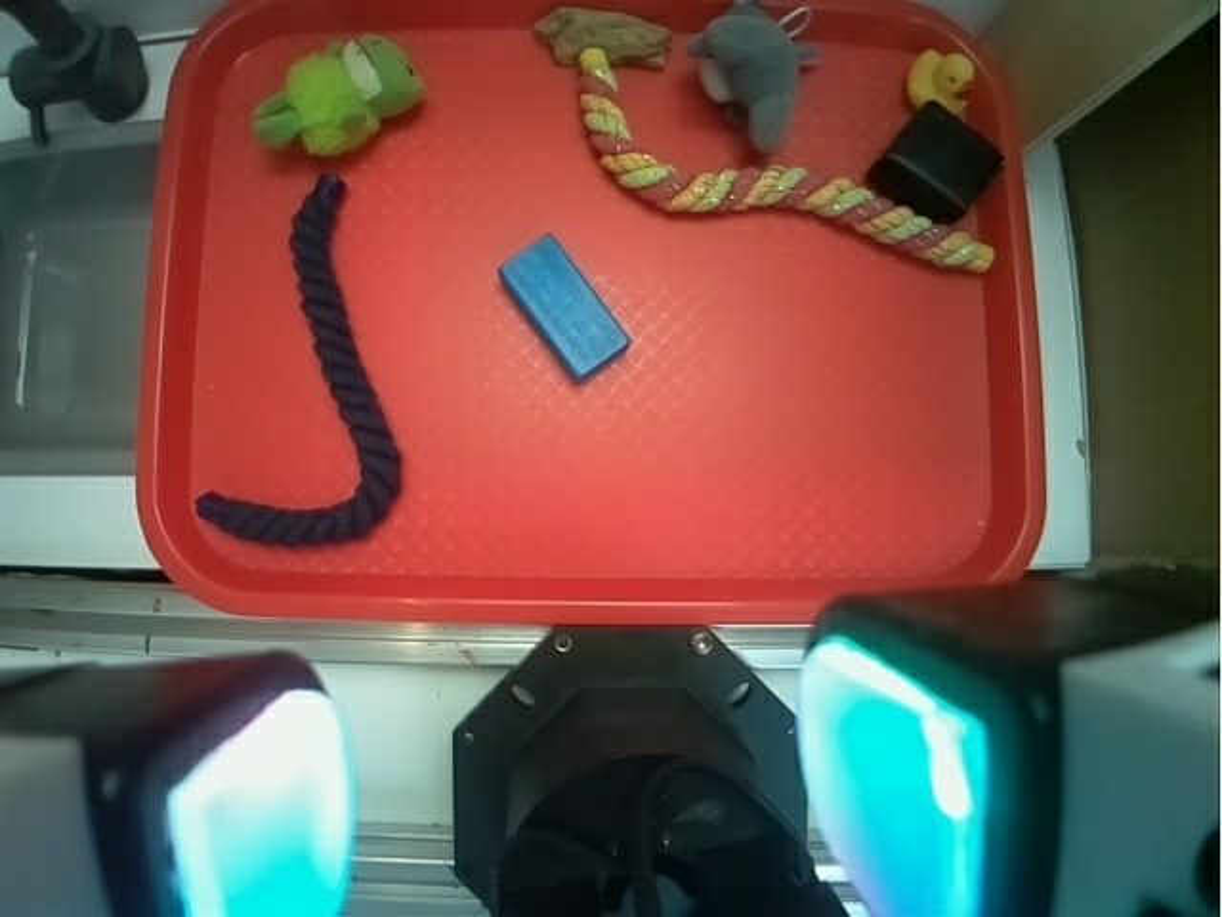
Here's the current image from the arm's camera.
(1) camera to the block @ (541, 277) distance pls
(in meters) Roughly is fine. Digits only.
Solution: 0.28
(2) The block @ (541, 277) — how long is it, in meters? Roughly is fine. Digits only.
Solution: 0.06
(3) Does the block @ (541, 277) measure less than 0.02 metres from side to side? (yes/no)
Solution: No.
